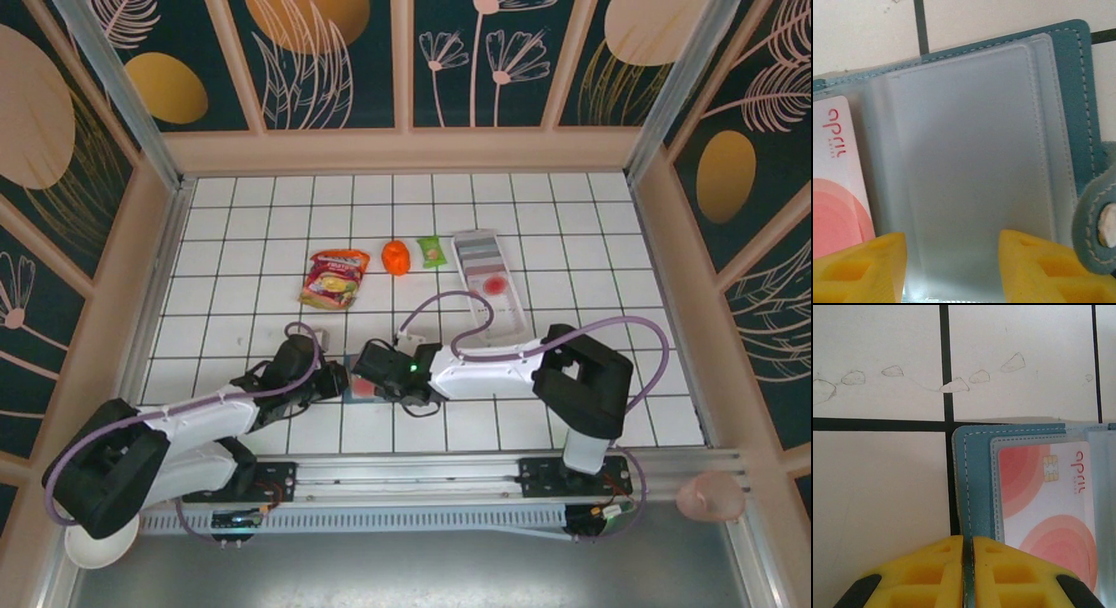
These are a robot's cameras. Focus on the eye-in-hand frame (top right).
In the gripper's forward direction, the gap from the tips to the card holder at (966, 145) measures 1.8 centimetres.
